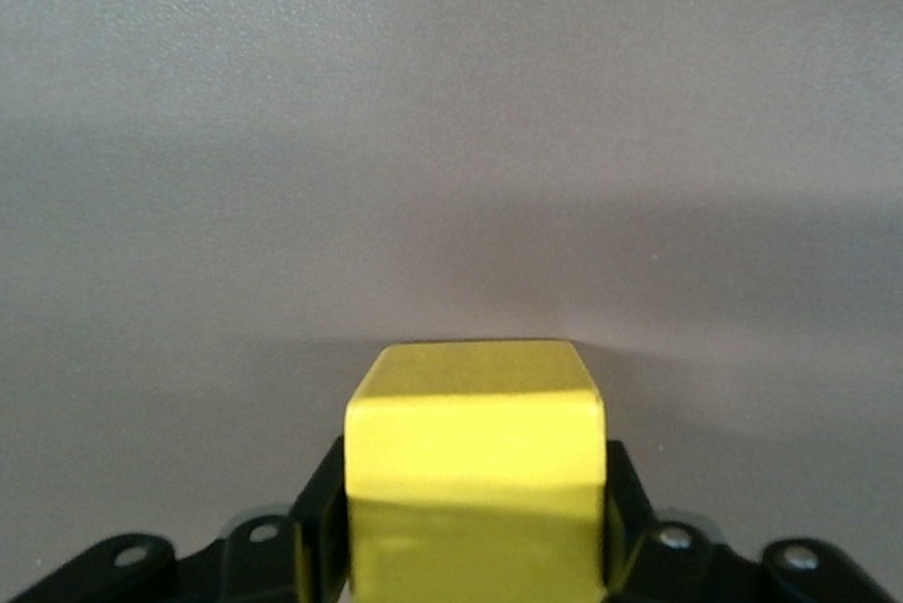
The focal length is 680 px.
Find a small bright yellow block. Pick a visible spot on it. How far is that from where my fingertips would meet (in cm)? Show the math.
Where the fingertips would meet: pixel (485, 476), depth ~ 16.4 cm
Small bright yellow block: pixel (477, 444), depth ~ 13.4 cm
Forward = object depth - fingertip depth = 13.4 - 16.4 = -3.0 cm
Right of the fingertips ~ 0.0 cm
Down from the fingertips ~ -1.7 cm
Total distance = sqrt(forward**2 + right**2 + down**2) = sqrt((-3.0)**2 + 0.0**2 + (-1.7)**2) = 3.4 cm
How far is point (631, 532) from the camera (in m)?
0.120
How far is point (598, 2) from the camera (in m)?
0.164
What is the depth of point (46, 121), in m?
0.169
